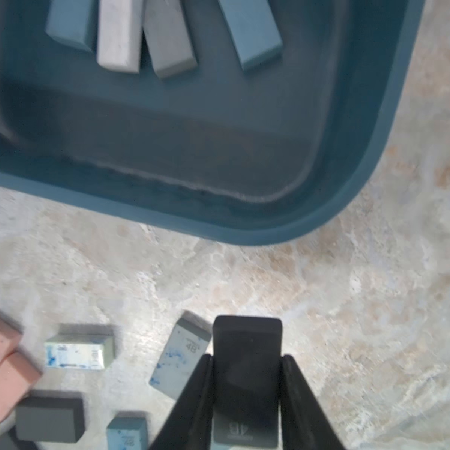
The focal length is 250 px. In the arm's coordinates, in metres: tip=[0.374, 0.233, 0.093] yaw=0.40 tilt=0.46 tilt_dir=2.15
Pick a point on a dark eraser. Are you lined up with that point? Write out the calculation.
Dark eraser: pixel (49, 419)
Where the gripper would land: (251, 369)
Error right in the image ~ -0.145 m
Error up in the image ~ -0.076 m
Image right, in the arm's axes = (cos(yaw), sin(yaw)) = (cos(0.40), sin(0.40)) = (0.921, 0.389)
Image up, in the arm's axes = (-sin(yaw), cos(yaw)) = (-0.389, 0.921)
Move = error right * image right + error up * image up = -0.145 * (0.921, 0.389) + (-0.076) * (-0.389, 0.921) = (-0.104, -0.126) m
Goal = tip + move = (0.374, 0.233) + (-0.104, -0.126) = (0.270, 0.107) m
Length of the move = sqrt((-0.104)**2 + (-0.126)**2) = 0.163 m
Lined up (within 0.02 m)? 0.163 >= 0.02, so no
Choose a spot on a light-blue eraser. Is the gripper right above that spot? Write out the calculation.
Light-blue eraser: pixel (126, 433)
Where the gripper would land: (251, 369)
Error right in the image ~ -0.088 m
Error up in the image ~ -0.081 m
Image right, in the arm's axes = (cos(yaw), sin(yaw)) = (cos(0.40), sin(0.40)) = (0.921, 0.389)
Image up, in the arm's axes = (-sin(yaw), cos(yaw)) = (-0.389, 0.921)
Move = error right * image right + error up * image up = -0.088 * (0.921, 0.389) + (-0.081) * (-0.389, 0.921) = (-0.050, -0.109) m
Goal = tip + move = (0.374, 0.233) + (-0.050, -0.109) = (0.324, 0.124) m
Length of the move = sqrt((-0.050)**2 + (-0.109)**2) = 0.120 m
Lined up (within 0.02 m)? 0.120 >= 0.02, so no
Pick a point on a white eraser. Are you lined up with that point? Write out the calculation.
White eraser: pixel (116, 47)
Where the gripper would land: (251, 369)
Error right in the image ~ -0.080 m
Error up in the image ~ 0.144 m
Image right, in the arm's axes = (cos(yaw), sin(yaw)) = (cos(0.40), sin(0.40)) = (0.921, 0.389)
Image up, in the arm's axes = (-sin(yaw), cos(yaw)) = (-0.389, 0.921)
Move = error right * image right + error up * image up = -0.080 * (0.921, 0.389) + 0.144 * (-0.389, 0.921) = (-0.130, 0.102) m
Goal = tip + move = (0.374, 0.233) + (-0.130, 0.102) = (0.244, 0.335) m
Length of the move = sqrt((-0.130)**2 + 0.102**2) = 0.165 m
Lined up (within 0.02 m)? 0.165 >= 0.02, so no
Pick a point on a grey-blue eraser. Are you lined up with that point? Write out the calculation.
Grey-blue eraser: pixel (249, 14)
Where the gripper would land: (251, 369)
Error right in the image ~ -0.006 m
Error up in the image ~ 0.159 m
Image right, in the arm's axes = (cos(yaw), sin(yaw)) = (cos(0.40), sin(0.40)) = (0.921, 0.389)
Image up, in the arm's axes = (-sin(yaw), cos(yaw)) = (-0.389, 0.921)
Move = error right * image right + error up * image up = -0.006 * (0.921, 0.389) + 0.159 * (-0.389, 0.921) = (-0.067, 0.144) m
Goal = tip + move = (0.374, 0.233) + (-0.067, 0.144) = (0.307, 0.377) m
Length of the move = sqrt((-0.067)**2 + 0.144**2) = 0.159 m
Lined up (within 0.02 m)? 0.159 >= 0.02, so no
